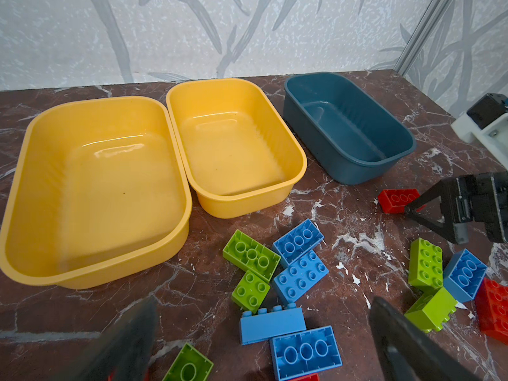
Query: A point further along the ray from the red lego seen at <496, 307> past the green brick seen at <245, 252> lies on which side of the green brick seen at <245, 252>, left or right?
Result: left
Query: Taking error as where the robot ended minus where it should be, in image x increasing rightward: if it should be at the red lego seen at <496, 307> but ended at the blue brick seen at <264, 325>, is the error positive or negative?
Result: negative
